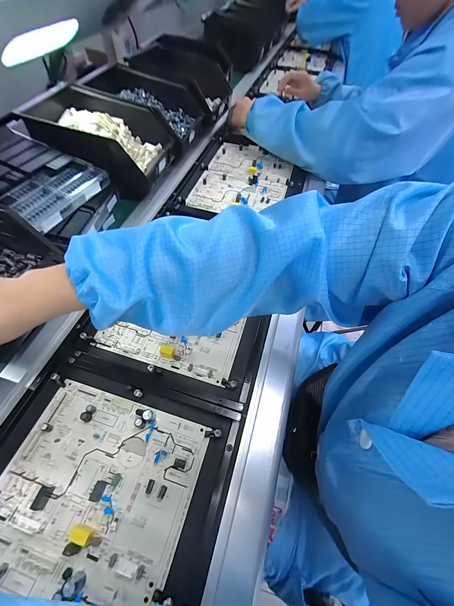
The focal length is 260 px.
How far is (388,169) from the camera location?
1.845 feet

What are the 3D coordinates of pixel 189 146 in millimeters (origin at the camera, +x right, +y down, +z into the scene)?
(-84, -353, 592)

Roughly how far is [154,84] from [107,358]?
0.637m

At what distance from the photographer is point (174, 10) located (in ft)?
2.405

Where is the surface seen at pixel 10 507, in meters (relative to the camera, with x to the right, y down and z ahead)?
(-0.219, 0.207, 0.266)

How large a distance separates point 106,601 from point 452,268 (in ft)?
1.300

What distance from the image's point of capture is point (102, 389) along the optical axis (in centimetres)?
33.6

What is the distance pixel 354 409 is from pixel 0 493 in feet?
1.242

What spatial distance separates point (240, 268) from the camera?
0.848 feet

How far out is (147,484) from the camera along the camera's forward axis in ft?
0.925

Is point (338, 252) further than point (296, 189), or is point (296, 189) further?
point (296, 189)

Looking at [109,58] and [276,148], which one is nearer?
[276,148]

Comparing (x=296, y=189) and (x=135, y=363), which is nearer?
(x=135, y=363)

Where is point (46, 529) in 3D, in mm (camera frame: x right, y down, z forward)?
(-178, 223, 259)

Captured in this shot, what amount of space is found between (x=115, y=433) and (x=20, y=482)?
0.329ft

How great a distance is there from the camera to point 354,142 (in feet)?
1.689

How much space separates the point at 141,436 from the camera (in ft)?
1.012

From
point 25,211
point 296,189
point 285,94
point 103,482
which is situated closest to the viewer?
point 103,482

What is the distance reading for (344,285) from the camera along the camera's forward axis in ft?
0.805

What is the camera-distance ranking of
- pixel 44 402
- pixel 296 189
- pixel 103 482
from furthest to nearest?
pixel 296 189 > pixel 44 402 > pixel 103 482

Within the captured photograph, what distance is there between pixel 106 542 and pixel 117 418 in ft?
0.373

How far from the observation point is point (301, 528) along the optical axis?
0.405 meters

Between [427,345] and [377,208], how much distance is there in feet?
0.389
